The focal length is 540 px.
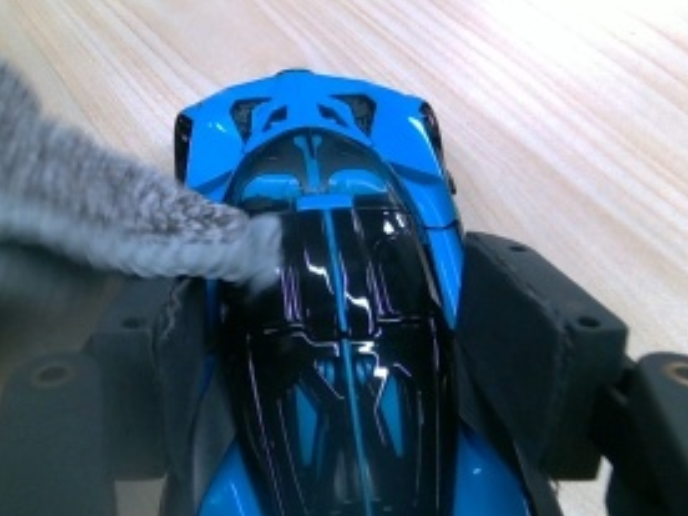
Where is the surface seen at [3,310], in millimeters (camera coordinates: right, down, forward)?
(-87, 14, 130)

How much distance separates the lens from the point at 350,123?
0.430 feet

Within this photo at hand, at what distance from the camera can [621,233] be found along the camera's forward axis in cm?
15.6

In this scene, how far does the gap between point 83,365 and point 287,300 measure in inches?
1.36

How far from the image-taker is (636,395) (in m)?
0.066

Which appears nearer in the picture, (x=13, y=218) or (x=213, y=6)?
(x=13, y=218)

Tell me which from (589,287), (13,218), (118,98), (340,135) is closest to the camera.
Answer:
(13,218)

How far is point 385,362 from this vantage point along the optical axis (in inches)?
3.32

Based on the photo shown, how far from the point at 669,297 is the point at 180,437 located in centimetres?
12.9

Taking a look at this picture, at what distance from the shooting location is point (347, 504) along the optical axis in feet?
0.250

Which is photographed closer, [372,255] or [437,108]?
[372,255]

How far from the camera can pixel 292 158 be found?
0.387 feet

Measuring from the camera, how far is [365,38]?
0.626 ft

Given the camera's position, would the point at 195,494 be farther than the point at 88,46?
No

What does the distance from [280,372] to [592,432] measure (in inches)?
1.66

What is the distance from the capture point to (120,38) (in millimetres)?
184

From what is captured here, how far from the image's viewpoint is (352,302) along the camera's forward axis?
0.285 ft

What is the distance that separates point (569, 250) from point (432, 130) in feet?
0.176

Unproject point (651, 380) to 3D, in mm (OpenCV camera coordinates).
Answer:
(34, 14, 65)

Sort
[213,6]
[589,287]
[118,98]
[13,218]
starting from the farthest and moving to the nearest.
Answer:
[213,6] → [118,98] → [589,287] → [13,218]

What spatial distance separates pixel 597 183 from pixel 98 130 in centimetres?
15.1

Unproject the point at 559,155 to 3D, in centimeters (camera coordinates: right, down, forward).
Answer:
(6.4, -3.1, 16.9)

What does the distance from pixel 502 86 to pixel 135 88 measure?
0.121 m
